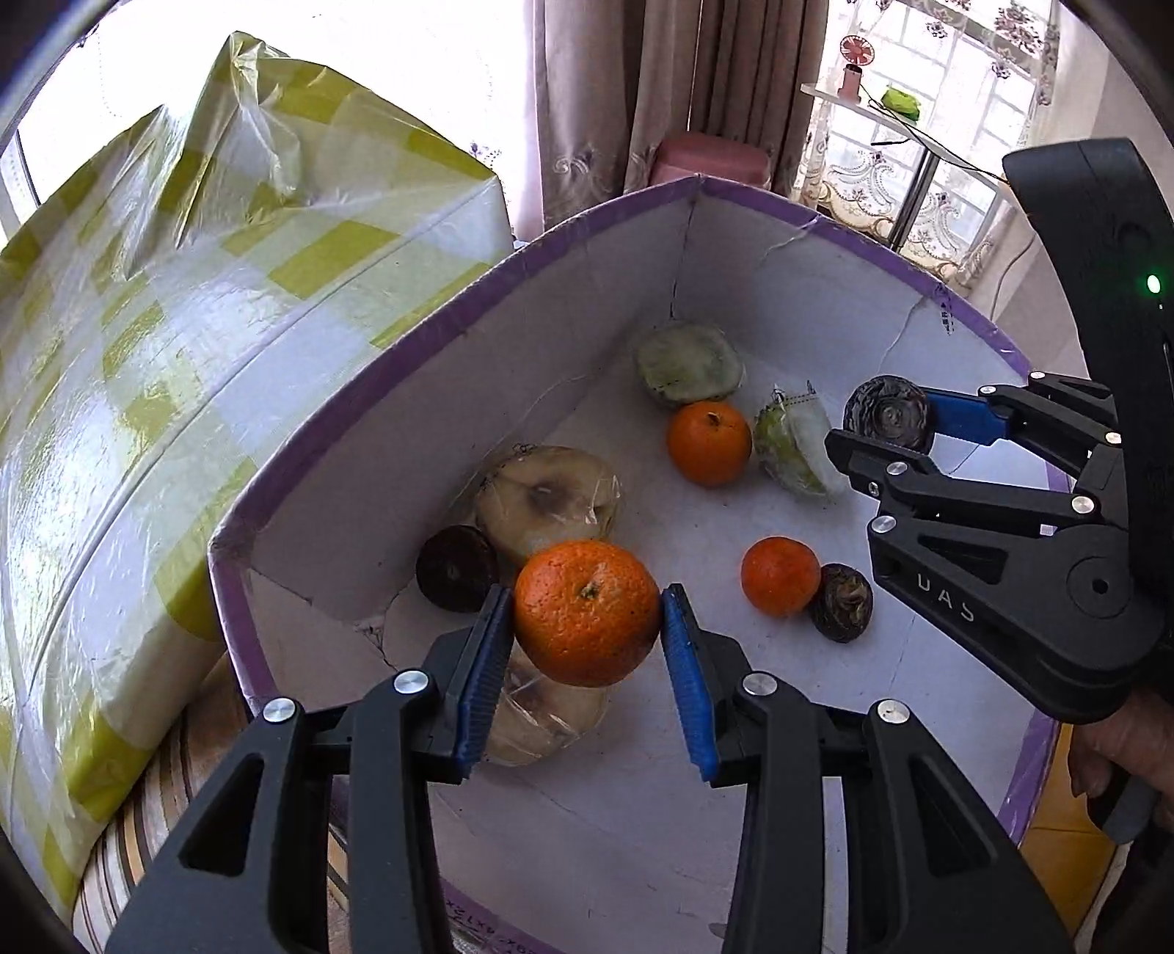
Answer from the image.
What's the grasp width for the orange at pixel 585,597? Somewhere near 37 mm.
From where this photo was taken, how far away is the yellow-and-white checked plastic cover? Around 186 mm.
